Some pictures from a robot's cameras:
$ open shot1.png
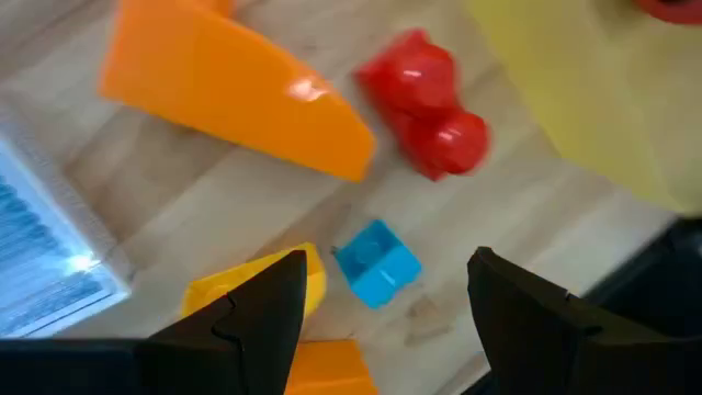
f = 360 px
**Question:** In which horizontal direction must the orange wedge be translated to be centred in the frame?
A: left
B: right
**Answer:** B

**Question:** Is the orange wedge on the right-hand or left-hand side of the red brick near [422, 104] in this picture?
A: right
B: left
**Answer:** B

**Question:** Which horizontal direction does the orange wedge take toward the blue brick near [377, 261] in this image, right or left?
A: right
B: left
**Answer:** A

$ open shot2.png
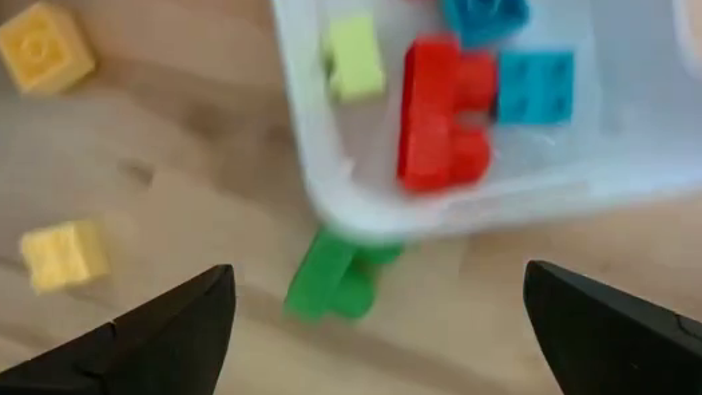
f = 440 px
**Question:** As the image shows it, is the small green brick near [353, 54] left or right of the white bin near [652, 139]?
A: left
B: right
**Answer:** A

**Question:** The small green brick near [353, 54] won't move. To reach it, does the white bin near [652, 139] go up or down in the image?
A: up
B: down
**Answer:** A

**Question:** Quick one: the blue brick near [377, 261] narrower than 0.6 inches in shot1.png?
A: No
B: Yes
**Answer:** A

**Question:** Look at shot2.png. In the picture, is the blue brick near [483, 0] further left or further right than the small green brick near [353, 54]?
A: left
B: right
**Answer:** B

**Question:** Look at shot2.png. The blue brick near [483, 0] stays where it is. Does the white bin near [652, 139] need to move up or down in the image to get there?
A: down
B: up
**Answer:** B

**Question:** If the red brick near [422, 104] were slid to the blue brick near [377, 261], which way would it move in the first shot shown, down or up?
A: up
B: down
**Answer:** B

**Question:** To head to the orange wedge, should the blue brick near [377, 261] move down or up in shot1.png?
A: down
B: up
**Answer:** B

